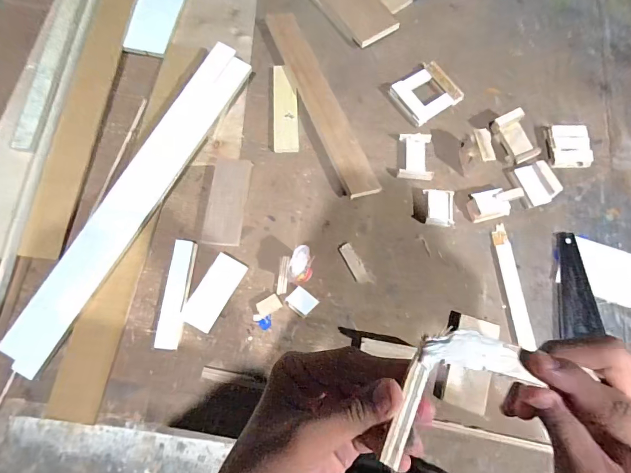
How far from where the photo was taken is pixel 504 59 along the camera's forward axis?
81.1 centimetres

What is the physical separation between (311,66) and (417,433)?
0.736m

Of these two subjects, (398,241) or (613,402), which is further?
(398,241)

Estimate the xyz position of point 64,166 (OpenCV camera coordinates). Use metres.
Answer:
(-0.510, -0.142, 0.757)

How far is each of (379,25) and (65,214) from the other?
31.10 inches

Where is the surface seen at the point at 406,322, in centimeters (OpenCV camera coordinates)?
(16.4, 15.4, 66.9)

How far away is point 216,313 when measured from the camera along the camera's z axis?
27.07 inches

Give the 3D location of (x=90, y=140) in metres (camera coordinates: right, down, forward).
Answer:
(-0.474, -0.204, 0.787)

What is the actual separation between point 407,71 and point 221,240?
54.4 centimetres

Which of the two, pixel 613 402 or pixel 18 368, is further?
pixel 18 368

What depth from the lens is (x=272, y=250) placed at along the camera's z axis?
28.50 inches

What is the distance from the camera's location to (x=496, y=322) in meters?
0.657

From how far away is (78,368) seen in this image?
0.651 m

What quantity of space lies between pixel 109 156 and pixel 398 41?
690mm

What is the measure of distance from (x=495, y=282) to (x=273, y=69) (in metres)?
0.639

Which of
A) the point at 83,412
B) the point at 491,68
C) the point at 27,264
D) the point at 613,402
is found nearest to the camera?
the point at 613,402

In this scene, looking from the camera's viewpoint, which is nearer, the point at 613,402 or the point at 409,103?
the point at 613,402

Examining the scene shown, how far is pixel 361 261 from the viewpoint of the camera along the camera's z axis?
2.298 ft

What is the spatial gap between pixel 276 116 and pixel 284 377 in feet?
2.178

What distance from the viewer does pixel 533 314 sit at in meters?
0.658

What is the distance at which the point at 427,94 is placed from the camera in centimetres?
80.5

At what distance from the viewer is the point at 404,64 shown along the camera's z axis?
2.719 feet

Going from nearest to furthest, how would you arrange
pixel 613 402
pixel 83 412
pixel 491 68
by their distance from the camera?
1. pixel 613 402
2. pixel 83 412
3. pixel 491 68
